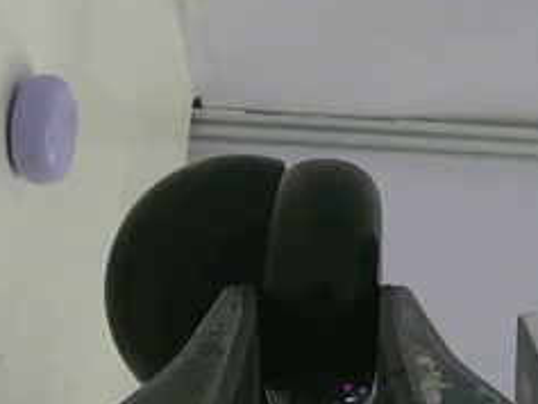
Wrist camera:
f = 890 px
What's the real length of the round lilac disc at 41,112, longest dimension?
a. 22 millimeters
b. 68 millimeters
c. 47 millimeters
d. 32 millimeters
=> c
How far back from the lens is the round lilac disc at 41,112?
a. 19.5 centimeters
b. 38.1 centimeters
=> b
